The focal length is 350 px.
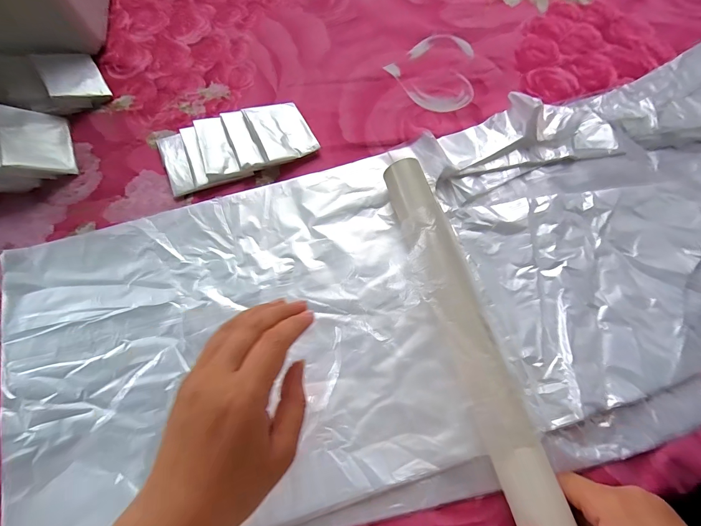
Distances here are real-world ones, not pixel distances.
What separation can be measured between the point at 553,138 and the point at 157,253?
17.30 inches

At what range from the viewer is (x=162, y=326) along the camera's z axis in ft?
1.073

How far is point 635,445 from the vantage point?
0.926ft

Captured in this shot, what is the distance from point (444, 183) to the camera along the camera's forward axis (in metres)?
0.379

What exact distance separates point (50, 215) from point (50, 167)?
0.052m

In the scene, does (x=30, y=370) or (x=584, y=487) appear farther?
(x=30, y=370)

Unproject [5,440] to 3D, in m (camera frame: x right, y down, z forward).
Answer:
(-0.290, 0.149, 0.291)

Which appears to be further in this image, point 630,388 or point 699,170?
point 699,170

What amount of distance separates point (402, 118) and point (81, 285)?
0.389 meters

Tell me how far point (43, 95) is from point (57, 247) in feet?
0.626

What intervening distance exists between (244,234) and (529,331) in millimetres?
291

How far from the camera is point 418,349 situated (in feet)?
1.015

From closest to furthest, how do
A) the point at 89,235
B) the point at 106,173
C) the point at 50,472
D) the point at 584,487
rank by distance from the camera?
the point at 584,487 → the point at 50,472 → the point at 89,235 → the point at 106,173

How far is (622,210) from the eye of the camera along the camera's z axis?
1.151 ft

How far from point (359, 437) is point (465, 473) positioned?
0.089m

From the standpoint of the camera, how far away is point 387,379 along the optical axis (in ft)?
1.001

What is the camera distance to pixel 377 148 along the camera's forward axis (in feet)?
1.325

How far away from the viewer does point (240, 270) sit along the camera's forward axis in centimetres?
34.8

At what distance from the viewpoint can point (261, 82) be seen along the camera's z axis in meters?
0.444

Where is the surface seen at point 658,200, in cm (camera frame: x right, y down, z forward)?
(31.2, -6.4, 35.2)

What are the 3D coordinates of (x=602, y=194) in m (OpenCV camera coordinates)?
(0.257, -0.070, 0.354)

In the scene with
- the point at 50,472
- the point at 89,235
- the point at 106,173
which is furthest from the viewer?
the point at 106,173

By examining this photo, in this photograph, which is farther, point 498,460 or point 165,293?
point 165,293
